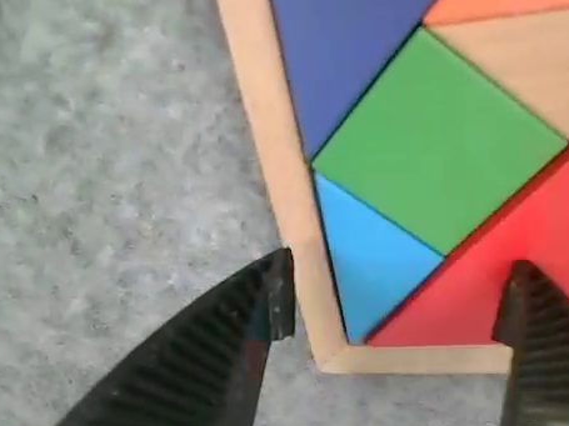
How far away does pixel [388, 245] sit from the point where this was shot? (in millimetres) Leave out the unit.
Answer: 128
Who's closer to the camera, pixel [86, 419] or pixel [221, 302]?
Answer: pixel [86, 419]
Depth to pixel [136, 41], please. (in millimetres) Leave out the unit.
Answer: 120
Determine the distance from pixel [221, 302] to pixel [136, 41]. (in millimetres) Leave out the unit.
Answer: 58
